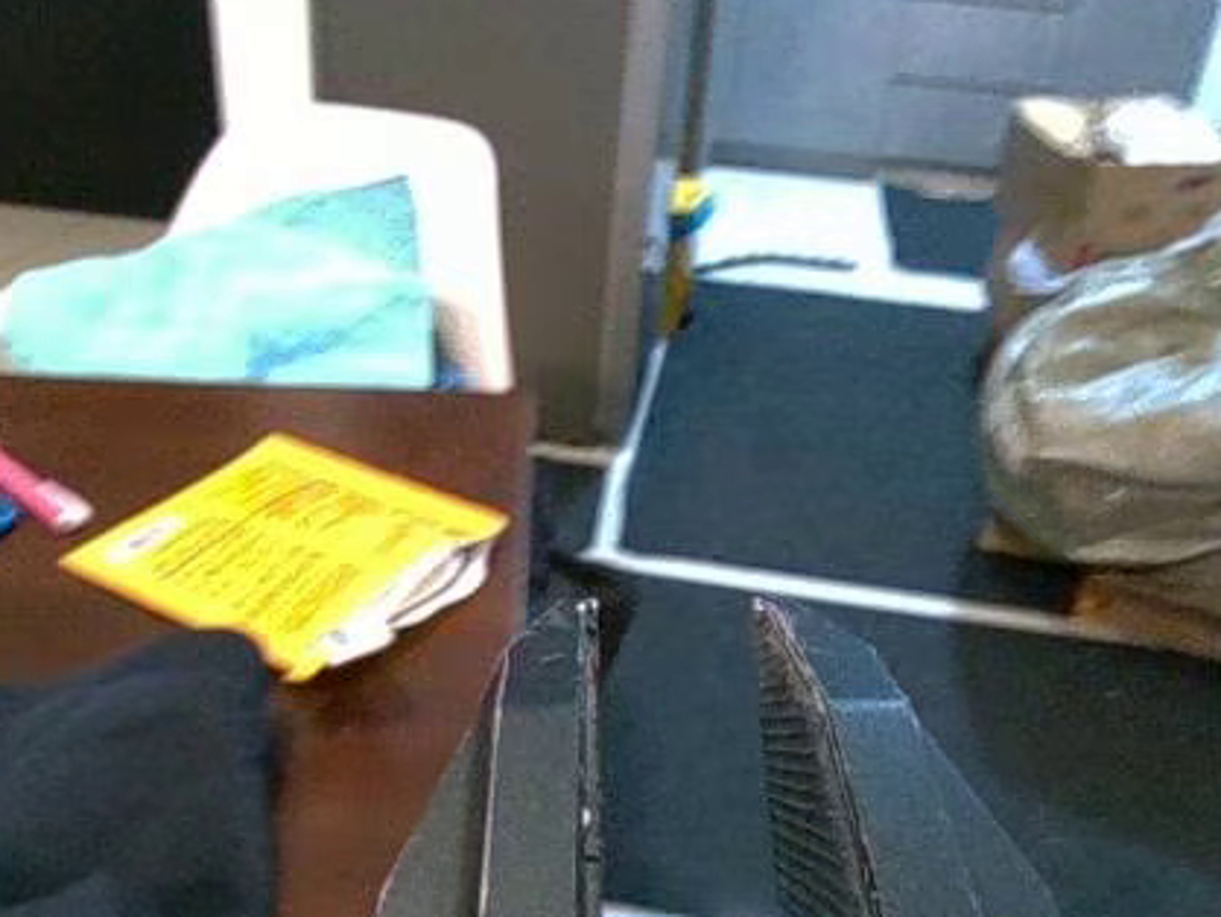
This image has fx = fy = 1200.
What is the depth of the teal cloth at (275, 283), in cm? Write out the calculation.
True size ≈ 28.0 cm
Endpoints: (13, 283), (422, 283)
Size in pixels = 422 − 13 = 409 px
Distance from the camera = focal length × true size / size in pixels = 1200 × 28.0 / 409 = 82.2 cm
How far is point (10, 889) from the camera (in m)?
0.286
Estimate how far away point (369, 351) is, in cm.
82.1
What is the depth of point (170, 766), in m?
0.326
